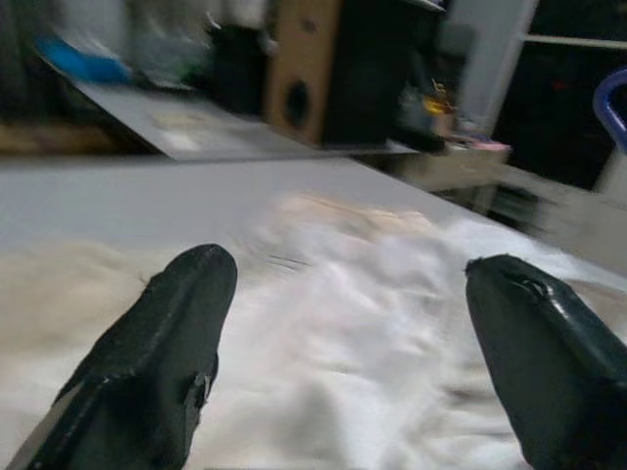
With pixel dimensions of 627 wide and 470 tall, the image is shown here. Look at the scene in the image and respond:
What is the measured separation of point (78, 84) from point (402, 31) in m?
0.942

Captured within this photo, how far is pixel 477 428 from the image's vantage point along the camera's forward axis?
20.9 cm

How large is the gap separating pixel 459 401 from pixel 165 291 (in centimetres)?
20.0

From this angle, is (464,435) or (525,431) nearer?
(525,431)

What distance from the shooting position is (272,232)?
419 mm

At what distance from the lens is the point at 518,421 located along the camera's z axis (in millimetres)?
78

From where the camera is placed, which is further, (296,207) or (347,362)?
(296,207)

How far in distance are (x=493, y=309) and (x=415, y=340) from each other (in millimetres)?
171

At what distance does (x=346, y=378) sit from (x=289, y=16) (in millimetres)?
923

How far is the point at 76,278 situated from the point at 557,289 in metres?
0.300

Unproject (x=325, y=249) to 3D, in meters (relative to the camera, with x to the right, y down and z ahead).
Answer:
(0.008, 0.007, 0.291)

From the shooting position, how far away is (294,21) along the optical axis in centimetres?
91.0

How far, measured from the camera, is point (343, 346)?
238 mm

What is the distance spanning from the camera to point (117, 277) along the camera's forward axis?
293 millimetres

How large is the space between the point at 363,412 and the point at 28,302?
21.9 centimetres

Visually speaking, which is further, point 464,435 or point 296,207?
point 296,207

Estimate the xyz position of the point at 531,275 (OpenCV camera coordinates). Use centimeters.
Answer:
(4.3, 0.7, 7.9)

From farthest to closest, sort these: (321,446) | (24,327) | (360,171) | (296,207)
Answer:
(360,171)
(296,207)
(24,327)
(321,446)

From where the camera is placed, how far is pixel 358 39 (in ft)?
2.794

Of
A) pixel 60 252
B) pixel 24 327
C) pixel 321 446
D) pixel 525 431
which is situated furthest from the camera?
pixel 60 252

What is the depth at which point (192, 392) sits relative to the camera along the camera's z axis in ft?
0.241

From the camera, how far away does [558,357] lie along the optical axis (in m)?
0.066

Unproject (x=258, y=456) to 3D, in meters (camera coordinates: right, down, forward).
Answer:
(-0.023, 0.090, 0.166)
